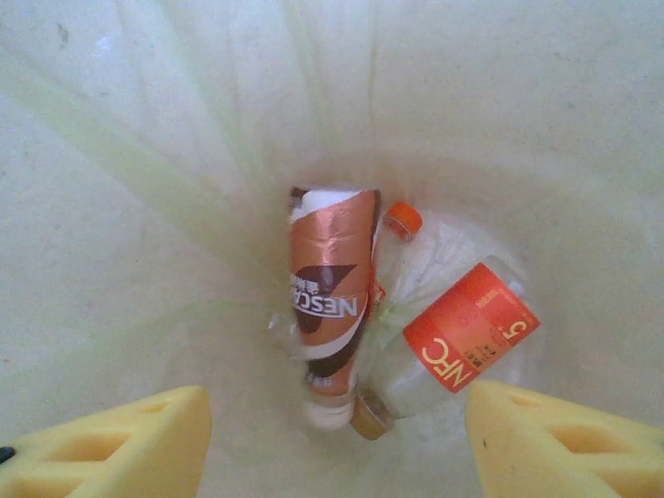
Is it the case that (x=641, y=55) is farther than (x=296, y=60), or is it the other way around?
(x=296, y=60)

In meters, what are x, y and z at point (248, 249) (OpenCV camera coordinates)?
(-0.055, 0.000, 0.262)

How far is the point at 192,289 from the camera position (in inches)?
8.88

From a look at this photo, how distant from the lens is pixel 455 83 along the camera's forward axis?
7.52 inches

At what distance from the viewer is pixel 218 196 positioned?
22.1 cm

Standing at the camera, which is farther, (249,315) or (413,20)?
(249,315)

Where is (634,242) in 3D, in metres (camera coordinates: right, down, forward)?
(0.136, -0.003, 0.182)

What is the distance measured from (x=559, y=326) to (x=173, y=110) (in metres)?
0.27

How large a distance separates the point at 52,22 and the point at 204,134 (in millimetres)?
73

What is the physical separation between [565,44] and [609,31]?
15 millimetres

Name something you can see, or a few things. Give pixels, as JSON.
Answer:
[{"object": "copper-labelled bottle", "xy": [330, 292]}, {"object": "orange-red label", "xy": [457, 336]}]

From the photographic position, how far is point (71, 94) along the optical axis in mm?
133

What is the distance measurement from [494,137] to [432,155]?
46mm

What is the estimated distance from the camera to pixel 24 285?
137 mm

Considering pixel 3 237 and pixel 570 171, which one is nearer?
pixel 3 237

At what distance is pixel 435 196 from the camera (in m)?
0.31

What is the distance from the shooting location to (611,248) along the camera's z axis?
7.89 inches

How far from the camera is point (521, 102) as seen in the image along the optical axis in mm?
185
